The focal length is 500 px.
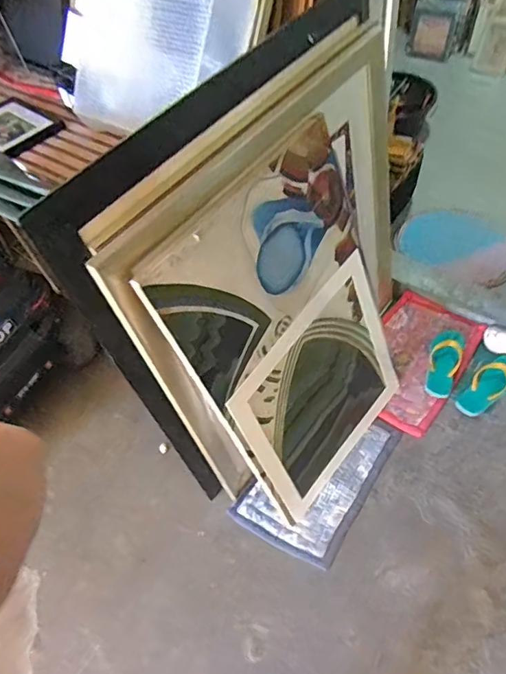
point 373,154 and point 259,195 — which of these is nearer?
point 259,195

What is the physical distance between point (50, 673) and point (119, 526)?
0.390 meters

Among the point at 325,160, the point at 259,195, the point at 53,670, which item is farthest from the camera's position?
the point at 53,670

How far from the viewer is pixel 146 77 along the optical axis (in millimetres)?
1370

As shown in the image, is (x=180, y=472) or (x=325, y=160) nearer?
(x=325, y=160)

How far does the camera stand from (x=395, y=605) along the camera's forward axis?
4.276 feet

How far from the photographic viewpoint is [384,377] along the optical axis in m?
1.577

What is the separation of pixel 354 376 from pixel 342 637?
2.278ft

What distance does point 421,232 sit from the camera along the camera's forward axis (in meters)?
2.000

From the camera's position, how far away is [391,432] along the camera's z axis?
5.250ft

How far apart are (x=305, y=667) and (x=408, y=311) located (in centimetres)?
119.9

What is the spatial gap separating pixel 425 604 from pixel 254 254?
1.013 metres

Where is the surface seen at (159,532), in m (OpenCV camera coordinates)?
(-0.276, 0.579, 1.485)

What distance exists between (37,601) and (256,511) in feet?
2.139

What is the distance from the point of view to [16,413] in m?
1.457

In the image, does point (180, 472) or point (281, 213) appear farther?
point (180, 472)

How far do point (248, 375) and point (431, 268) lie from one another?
1101 millimetres

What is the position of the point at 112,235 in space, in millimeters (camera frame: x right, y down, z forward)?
(-243, -177, 883)

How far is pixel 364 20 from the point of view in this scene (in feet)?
4.112

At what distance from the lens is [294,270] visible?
1.191 metres

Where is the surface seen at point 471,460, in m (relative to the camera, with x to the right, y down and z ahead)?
(0.673, 0.380, 1.524)

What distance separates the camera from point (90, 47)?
1.334m

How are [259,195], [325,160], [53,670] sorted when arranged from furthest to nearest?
[53,670] → [325,160] → [259,195]
